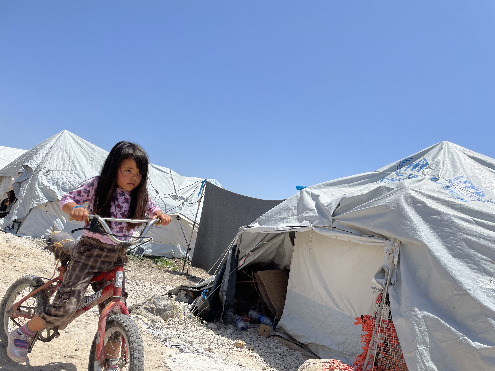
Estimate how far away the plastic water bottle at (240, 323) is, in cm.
487.1
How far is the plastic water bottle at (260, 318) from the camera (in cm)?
516.4
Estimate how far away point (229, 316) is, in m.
5.125
